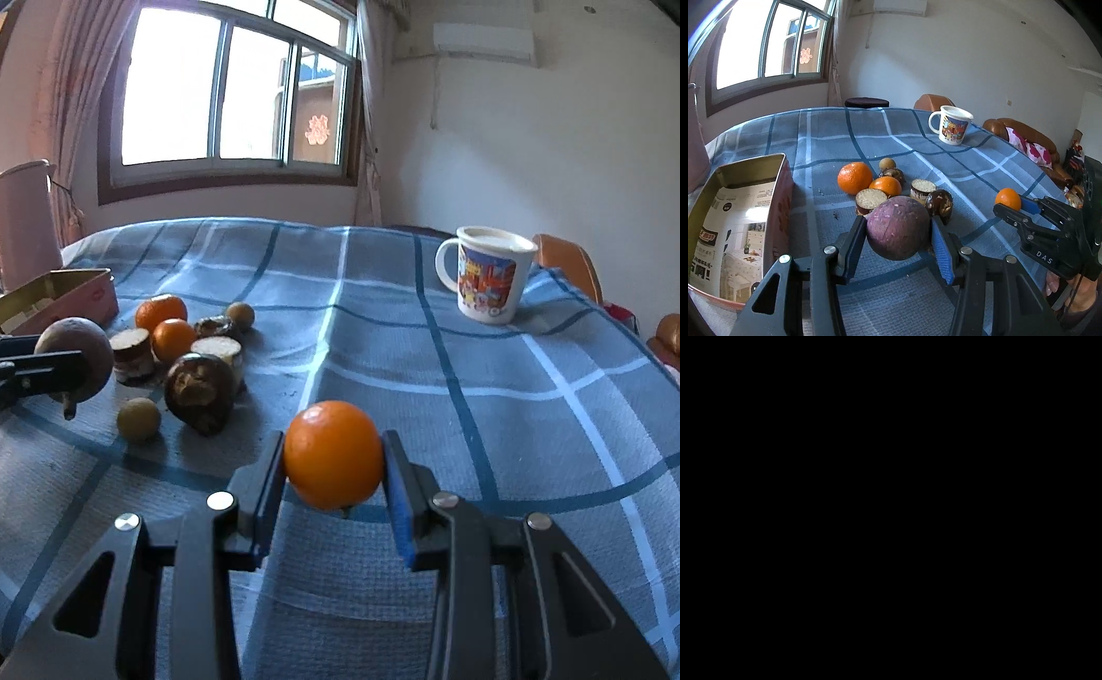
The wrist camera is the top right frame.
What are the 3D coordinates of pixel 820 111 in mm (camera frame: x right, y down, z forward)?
(-195, -173, 352)

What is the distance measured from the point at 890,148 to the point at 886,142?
28 millimetres

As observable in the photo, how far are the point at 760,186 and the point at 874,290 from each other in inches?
8.54

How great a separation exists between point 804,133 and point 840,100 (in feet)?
7.241

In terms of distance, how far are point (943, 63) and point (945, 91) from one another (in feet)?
1.521

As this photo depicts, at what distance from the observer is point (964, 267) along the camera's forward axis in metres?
0.066

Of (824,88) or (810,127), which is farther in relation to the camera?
(824,88)

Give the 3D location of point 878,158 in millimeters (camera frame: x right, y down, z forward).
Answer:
(-33, -36, 295)

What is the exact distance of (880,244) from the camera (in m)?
0.096

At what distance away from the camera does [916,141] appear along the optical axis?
1.305ft

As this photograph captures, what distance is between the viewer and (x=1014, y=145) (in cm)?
172.1

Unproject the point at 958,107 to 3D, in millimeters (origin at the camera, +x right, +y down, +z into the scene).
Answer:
(1014, -1142, 2254)

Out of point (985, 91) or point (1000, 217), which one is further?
point (985, 91)

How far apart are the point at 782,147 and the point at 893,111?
31.6 cm

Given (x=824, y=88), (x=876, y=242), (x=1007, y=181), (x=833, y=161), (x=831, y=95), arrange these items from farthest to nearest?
(x=831, y=95) > (x=824, y=88) > (x=1007, y=181) > (x=833, y=161) > (x=876, y=242)

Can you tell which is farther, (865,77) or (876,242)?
(865,77)

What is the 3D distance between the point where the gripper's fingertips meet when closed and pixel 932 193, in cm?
6.3

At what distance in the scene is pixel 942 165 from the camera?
311mm

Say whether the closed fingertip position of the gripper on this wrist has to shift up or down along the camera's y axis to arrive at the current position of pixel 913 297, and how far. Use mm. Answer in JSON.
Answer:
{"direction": "down", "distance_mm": 67}

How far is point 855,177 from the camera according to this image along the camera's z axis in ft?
0.619

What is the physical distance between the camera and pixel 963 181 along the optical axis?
10.77 inches

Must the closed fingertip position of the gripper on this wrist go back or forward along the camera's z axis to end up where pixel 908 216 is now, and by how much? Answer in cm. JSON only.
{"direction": "back", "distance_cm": 3.1}

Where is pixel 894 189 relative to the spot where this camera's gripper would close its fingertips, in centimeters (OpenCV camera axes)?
(-0.2, -2.2, 5.7)

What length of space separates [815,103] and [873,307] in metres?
2.259

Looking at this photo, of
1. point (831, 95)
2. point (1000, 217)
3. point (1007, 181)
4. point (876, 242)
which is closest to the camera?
point (876, 242)

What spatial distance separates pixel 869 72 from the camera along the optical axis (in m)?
2.057

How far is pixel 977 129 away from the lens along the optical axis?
458 mm
